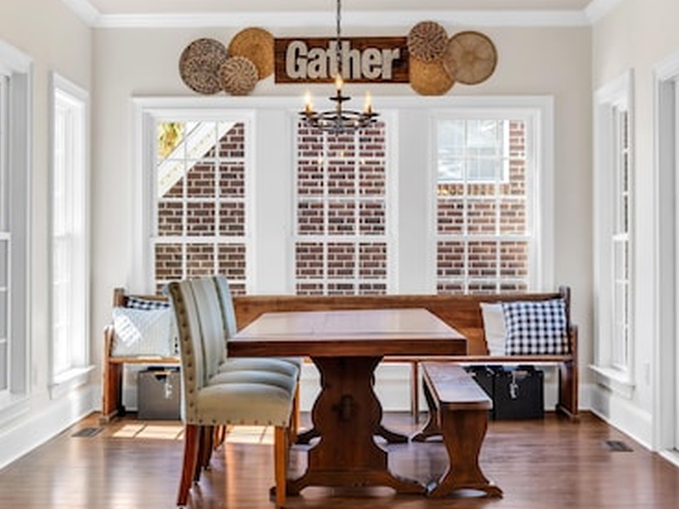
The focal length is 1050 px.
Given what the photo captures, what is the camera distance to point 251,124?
7526 mm

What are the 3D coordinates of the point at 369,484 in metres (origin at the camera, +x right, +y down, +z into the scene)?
(0.14, 1.06, 4.86)

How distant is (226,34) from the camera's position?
294 inches

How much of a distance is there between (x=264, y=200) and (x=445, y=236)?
1.33 metres

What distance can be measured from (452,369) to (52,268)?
2470mm

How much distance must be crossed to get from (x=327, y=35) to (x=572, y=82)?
1.77 meters

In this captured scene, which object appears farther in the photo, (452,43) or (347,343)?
(452,43)

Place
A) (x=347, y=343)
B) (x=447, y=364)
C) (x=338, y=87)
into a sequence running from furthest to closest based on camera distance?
(x=447, y=364) > (x=338, y=87) > (x=347, y=343)

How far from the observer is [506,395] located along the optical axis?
7045 mm

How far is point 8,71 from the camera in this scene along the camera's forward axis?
19.1 ft

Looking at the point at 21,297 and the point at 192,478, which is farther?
the point at 21,297

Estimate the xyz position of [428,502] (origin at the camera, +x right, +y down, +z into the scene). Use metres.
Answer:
(0.40, 1.11, 4.73)

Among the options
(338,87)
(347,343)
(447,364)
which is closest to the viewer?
(347,343)

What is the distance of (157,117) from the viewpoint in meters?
7.54

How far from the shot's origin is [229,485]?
5.07 meters

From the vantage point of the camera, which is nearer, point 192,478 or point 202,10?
point 192,478

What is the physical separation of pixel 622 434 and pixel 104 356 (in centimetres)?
339

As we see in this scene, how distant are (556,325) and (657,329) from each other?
1.37 m

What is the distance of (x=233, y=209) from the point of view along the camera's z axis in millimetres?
7604

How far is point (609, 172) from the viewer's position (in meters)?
7.18

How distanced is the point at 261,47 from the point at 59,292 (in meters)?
2.19

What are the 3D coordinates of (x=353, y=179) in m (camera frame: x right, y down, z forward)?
(0.10, -0.54, 7.61)

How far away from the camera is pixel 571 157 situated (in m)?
7.47
